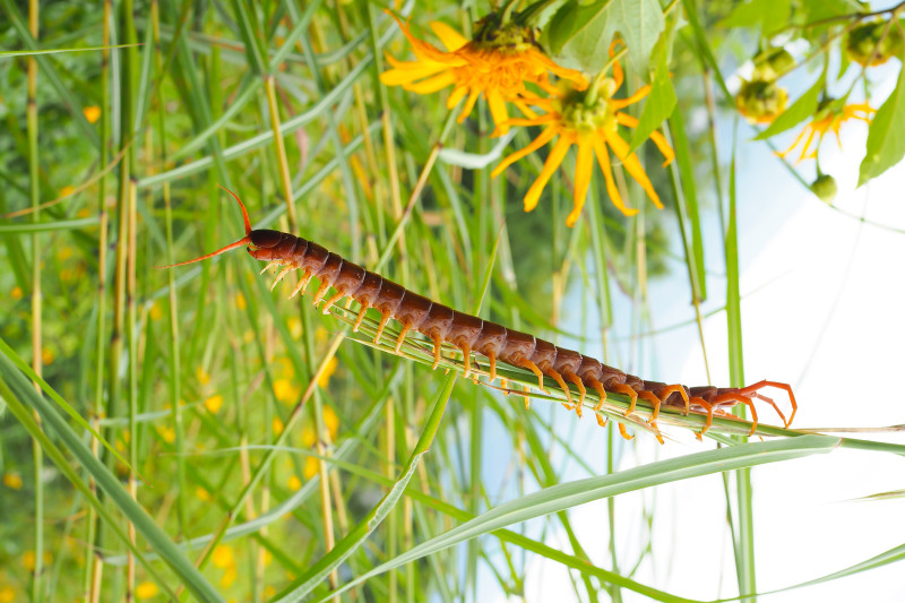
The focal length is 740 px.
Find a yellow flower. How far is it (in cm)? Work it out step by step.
Position in the image: (477, 66)
Opposite edges: (387, 59), (584, 77)
Span in pixels = sqrt((584 - 387)^2 + (77 - 59)^2) = 198 px
True span ≈ 6.0 cm
Depth = focal length * true span / span in pixels = 740 * 6.0 / 198 = 22.4 cm
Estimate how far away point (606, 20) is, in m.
0.195
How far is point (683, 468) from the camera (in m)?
0.155
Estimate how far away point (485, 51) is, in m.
0.218
